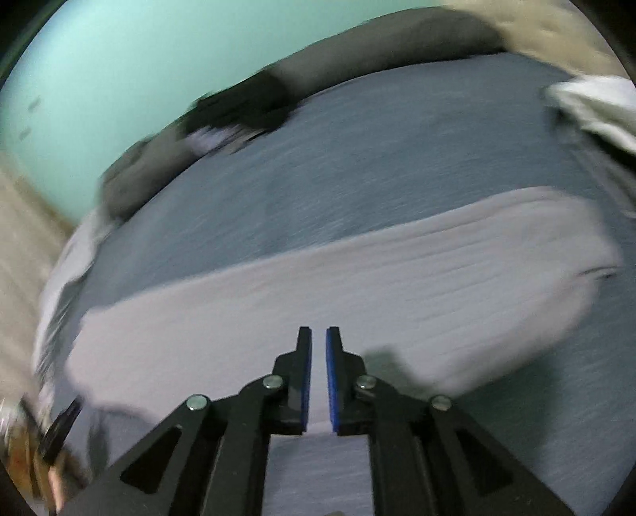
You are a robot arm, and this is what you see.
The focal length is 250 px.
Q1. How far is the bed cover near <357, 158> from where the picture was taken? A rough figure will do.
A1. Roughly 14 inches

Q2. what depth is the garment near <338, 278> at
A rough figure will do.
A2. Roughly 9 inches

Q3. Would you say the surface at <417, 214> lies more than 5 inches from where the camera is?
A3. Yes

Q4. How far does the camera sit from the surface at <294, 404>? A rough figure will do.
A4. Roughly 3 inches

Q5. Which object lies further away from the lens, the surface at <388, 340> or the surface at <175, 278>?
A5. The surface at <175, 278>

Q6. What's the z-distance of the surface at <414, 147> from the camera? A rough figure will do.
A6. Roughly 12 inches

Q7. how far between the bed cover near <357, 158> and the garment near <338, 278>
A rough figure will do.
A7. Roughly 9 inches

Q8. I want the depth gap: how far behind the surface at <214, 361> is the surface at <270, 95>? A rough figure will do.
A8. Roughly 13 inches

